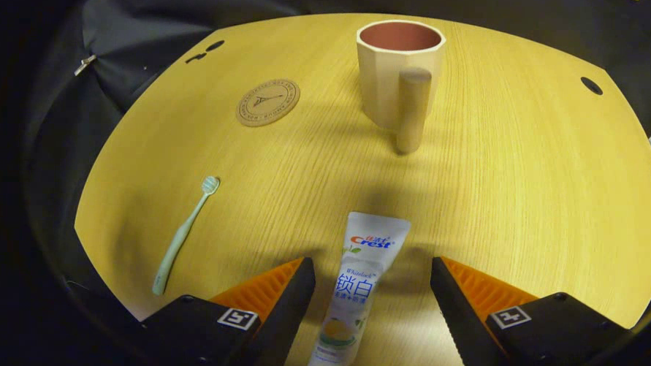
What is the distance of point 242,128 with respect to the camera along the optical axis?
0.885 ft

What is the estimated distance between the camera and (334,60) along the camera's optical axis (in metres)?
0.302

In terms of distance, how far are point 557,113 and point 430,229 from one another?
0.248 meters

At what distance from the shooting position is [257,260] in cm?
18.7

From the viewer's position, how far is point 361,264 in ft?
0.484

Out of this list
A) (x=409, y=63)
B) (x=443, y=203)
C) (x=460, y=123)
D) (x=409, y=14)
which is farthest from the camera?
(x=409, y=14)

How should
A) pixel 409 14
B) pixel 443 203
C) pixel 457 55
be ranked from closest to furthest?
pixel 443 203, pixel 457 55, pixel 409 14

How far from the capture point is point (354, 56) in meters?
0.296

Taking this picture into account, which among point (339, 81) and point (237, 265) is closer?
point (237, 265)

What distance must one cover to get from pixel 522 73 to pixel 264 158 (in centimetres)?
37.6

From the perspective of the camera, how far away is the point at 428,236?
16.3 centimetres

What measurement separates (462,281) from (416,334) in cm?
7.2

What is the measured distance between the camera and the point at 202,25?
0.510 meters

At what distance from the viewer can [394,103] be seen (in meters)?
0.181

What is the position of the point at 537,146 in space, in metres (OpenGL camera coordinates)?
(0.215, 0.037, -0.167)

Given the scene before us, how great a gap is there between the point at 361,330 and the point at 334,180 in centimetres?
14.0

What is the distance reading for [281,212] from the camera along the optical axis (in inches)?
8.01

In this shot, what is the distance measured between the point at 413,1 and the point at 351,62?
0.242m

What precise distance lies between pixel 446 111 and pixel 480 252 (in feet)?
0.541

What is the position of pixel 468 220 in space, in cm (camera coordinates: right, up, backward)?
(11.0, -3.7, -16.0)

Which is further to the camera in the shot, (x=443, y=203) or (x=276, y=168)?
(x=276, y=168)

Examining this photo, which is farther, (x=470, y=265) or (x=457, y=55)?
(x=457, y=55)

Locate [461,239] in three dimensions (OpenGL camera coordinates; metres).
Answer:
(0.101, -0.052, -0.155)
